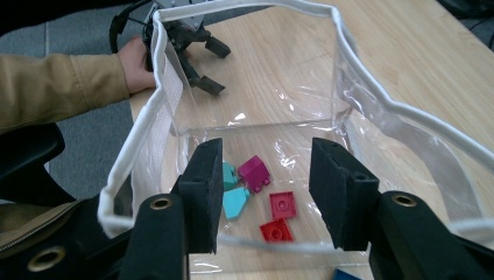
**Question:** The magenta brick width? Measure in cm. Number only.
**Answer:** 3.7

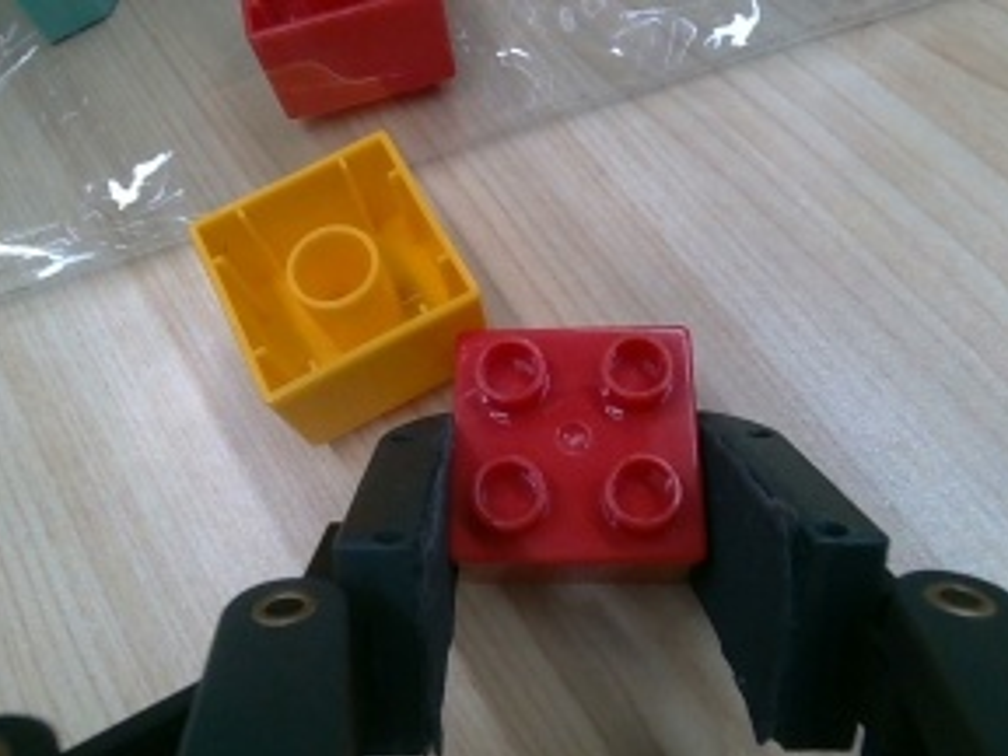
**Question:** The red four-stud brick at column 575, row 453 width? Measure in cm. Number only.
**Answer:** 2.7

